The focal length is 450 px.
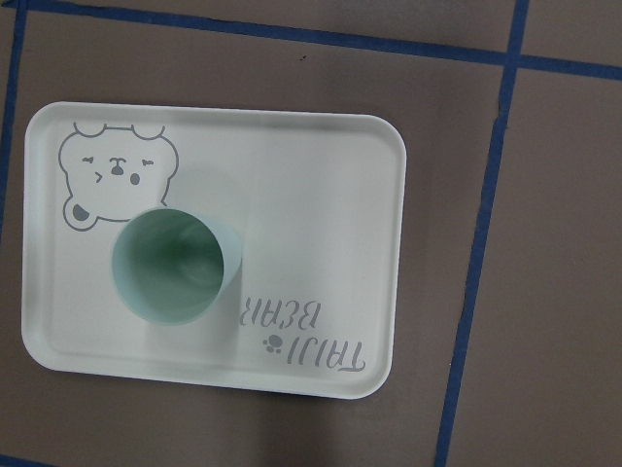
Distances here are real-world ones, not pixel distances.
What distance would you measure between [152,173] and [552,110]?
319 mm

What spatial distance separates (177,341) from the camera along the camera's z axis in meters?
0.376

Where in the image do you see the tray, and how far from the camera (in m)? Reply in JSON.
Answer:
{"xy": [321, 195], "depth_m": 0.358}

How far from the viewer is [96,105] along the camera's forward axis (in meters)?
0.358

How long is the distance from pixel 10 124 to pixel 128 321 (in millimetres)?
195

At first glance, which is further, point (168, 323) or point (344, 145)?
point (344, 145)

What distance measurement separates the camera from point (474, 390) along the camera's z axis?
1.174ft

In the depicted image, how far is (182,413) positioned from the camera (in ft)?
1.245

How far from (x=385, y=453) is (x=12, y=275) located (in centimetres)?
35.0

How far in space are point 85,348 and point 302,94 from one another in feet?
0.918

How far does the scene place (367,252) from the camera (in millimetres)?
357

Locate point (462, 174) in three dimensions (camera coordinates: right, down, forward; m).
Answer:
(0.116, -0.045, 0.349)

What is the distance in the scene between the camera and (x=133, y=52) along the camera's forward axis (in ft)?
1.205

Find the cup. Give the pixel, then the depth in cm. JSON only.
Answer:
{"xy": [174, 264], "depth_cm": 36.3}

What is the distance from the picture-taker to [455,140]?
34.8 centimetres

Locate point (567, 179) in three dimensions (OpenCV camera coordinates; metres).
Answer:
(0.195, -0.040, 0.344)

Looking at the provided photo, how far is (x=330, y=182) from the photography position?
356mm

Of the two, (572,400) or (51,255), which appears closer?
(572,400)

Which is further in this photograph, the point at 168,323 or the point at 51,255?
the point at 51,255
